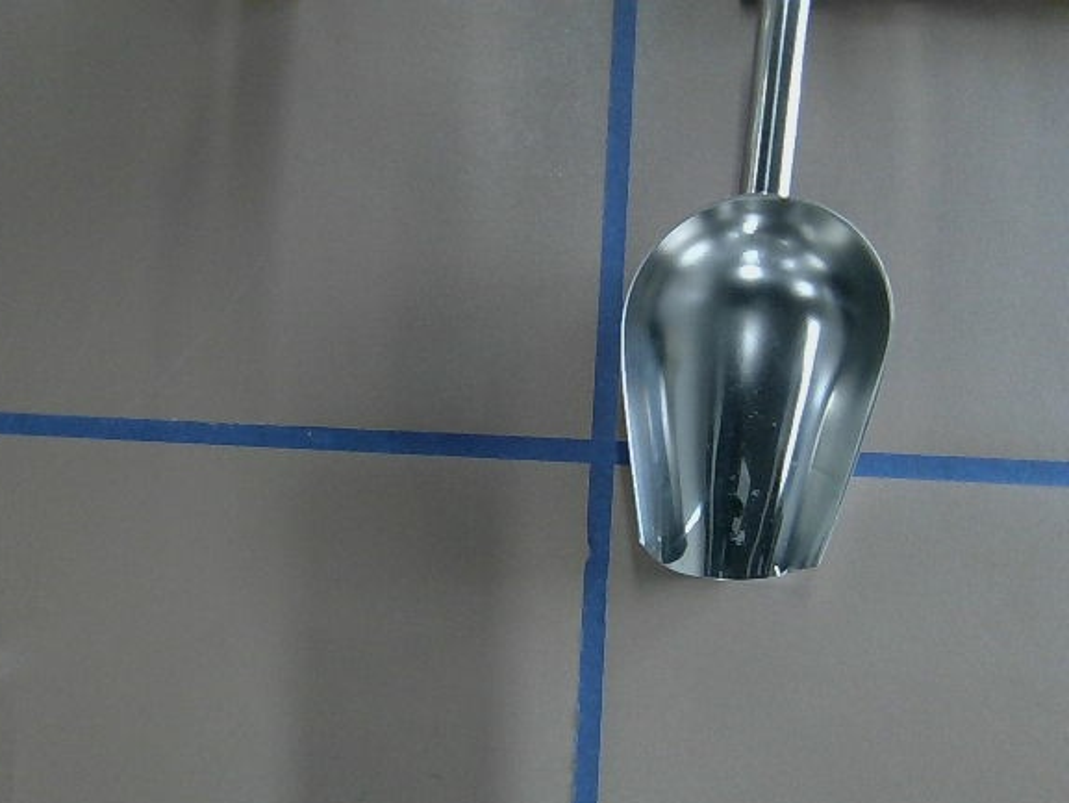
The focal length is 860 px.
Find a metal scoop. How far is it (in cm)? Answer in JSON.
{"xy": [758, 314], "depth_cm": 32.4}
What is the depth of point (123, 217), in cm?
39.0
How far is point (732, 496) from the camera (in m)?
0.333
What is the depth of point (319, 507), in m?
0.372
